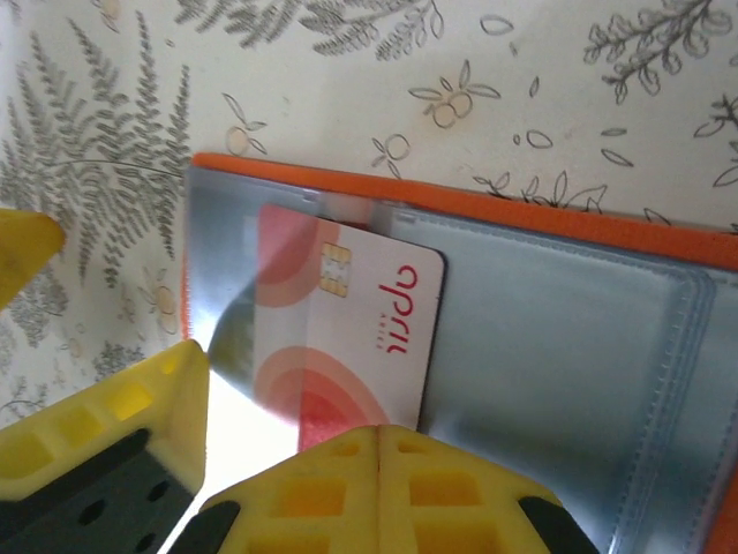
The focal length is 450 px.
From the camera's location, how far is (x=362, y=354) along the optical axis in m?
0.112

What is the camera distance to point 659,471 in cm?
8.1

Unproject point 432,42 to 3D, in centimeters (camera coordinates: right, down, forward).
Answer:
(1.3, -4.9, 9.3)

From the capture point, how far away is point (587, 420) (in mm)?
86

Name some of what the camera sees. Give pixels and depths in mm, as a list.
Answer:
- red-and-white plastic credit card (369, 313): 109 mm
- flat orange leather-like card holder (519, 212): 88 mm

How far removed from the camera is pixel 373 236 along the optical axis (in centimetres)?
10.5

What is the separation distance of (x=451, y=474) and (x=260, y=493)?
2.9 centimetres

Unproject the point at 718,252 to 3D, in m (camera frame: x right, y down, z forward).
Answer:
(0.056, -0.004, 0.072)

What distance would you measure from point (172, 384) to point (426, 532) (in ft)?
0.280

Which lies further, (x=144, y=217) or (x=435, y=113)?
(x=144, y=217)

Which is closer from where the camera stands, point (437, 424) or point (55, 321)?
point (437, 424)

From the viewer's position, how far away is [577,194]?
84mm

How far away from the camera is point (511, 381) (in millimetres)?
93

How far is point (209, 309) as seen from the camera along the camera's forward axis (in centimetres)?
14.5

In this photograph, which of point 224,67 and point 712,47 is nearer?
point 712,47

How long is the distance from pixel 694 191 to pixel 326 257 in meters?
0.077

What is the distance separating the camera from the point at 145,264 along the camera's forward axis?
16.3cm

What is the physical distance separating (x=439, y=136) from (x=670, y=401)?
0.066m
